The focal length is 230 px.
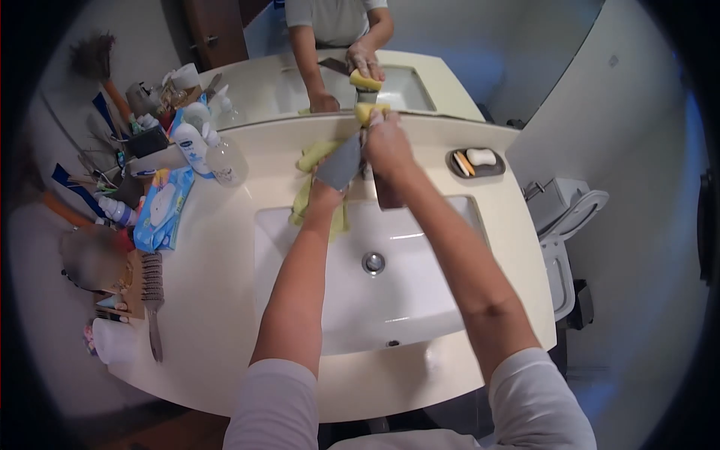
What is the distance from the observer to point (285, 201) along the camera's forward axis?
0.491 metres

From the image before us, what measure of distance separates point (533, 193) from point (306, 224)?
1003 millimetres

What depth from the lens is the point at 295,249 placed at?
33.5 centimetres

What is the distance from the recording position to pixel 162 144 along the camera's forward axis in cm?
37.2

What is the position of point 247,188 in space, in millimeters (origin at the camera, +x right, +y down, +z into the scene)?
(-272, -90, 491)

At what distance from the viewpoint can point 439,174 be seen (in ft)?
1.785

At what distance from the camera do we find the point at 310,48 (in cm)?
55.2

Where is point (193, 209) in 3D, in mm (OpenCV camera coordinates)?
(-407, -42, 443)

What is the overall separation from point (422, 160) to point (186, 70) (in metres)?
0.995

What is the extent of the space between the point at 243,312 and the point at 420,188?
371mm

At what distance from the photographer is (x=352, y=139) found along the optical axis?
357 millimetres

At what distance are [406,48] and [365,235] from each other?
7.425 ft

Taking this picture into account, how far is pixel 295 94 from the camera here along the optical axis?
789 millimetres

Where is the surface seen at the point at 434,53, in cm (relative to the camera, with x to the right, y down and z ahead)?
(67.9, -165.2, 167.5)

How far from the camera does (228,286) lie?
0.387 metres

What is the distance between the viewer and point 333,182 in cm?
34.0

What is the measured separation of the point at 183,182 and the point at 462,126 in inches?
27.05

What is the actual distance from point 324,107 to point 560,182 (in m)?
1.069
